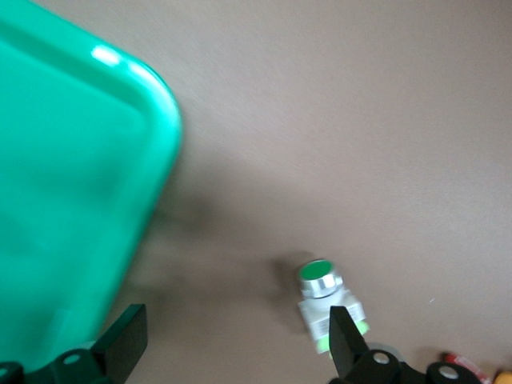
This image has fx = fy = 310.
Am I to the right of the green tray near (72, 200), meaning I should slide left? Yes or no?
Yes
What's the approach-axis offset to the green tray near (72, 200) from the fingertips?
The green tray near (72, 200): 3.6 centimetres.
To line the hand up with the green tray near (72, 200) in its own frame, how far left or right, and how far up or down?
It's 10.8 centimetres to the left and 5.6 centimetres up.
